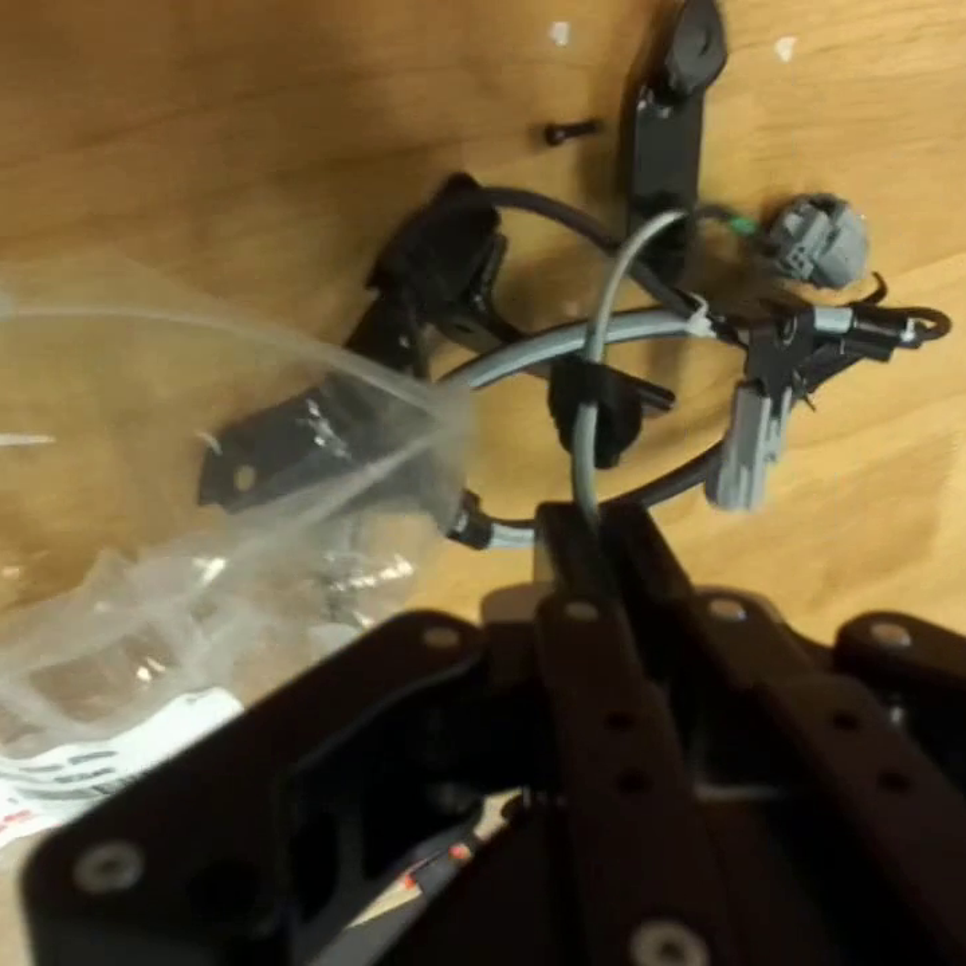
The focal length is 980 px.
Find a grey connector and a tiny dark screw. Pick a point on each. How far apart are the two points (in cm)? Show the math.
Grey connector: at (817, 236), depth ≈ 30.2 cm
Tiny dark screw: at (561, 132), depth ≈ 26.7 cm
Offset across the image ≈ 8.5 cm
Depth offset = 30.2 - 26.7 = 3.5 cm
Total distance = √(offset across the image² + depth offset²) = √(8.5² + 3.5²) = 9.2 cm
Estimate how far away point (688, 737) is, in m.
0.124
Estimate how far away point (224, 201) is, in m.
0.245
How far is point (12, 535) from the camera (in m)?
0.270
